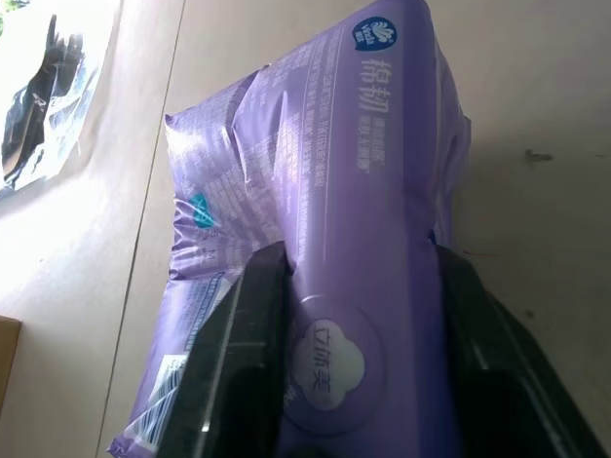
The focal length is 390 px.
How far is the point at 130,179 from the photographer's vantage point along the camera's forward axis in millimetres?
242

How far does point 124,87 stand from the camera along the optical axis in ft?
0.942

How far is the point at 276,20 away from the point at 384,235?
0.595ft

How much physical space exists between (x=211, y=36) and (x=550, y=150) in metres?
0.211

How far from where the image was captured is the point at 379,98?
81 mm

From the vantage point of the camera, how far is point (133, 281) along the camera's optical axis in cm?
20.6

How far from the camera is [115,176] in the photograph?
0.253 meters

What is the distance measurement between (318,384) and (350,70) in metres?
0.066

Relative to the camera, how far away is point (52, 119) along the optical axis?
0.319 metres

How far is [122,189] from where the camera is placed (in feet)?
0.797

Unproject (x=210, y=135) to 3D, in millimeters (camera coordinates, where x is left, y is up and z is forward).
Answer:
(32, 31, 128)

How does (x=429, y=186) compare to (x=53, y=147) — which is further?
(x=53, y=147)

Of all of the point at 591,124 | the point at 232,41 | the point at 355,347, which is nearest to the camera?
the point at 355,347

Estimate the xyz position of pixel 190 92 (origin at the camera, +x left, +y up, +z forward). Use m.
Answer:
(0.071, 0.085, 0.236)

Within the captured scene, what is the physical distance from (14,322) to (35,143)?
155 millimetres

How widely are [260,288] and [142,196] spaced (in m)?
0.177

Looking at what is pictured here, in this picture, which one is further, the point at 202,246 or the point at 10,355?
the point at 10,355

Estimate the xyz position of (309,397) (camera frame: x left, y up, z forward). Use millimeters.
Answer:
(-1, -30, 69)

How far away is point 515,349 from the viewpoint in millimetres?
61

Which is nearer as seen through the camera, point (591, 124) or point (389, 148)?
point (389, 148)

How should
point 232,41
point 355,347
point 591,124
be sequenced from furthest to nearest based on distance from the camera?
1. point 232,41
2. point 591,124
3. point 355,347

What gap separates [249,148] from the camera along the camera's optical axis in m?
0.110
